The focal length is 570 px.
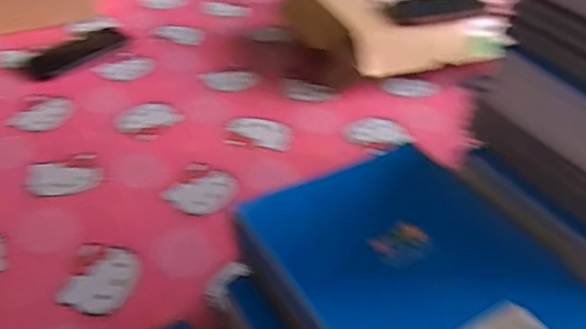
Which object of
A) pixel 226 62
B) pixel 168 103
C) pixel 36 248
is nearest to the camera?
pixel 36 248

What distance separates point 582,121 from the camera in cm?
49.2

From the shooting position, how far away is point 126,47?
0.934 meters

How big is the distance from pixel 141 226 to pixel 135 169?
104 millimetres

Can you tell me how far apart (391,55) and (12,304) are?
0.615m

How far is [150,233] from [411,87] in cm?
46.6

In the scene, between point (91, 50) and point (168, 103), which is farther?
point (91, 50)

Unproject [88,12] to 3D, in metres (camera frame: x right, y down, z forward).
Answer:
(-0.368, -0.273, 1.015)

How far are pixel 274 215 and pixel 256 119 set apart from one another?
329mm

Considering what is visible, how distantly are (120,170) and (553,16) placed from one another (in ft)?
1.654

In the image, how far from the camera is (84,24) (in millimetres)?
1003

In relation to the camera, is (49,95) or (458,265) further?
(49,95)

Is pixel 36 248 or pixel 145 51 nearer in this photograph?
pixel 36 248

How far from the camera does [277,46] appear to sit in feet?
3.088

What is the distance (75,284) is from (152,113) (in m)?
0.305

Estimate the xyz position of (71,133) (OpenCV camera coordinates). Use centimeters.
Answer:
(-29.5, -4.1, 75.7)

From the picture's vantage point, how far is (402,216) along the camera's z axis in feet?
1.681

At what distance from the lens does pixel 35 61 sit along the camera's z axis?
2.986ft

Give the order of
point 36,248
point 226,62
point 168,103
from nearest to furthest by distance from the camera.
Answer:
point 36,248 → point 168,103 → point 226,62

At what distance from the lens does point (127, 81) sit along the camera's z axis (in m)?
0.872

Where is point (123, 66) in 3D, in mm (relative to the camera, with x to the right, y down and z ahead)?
(-271, -158, 907)

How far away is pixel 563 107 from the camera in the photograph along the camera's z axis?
1.639 feet

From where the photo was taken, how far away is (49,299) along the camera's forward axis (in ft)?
1.820
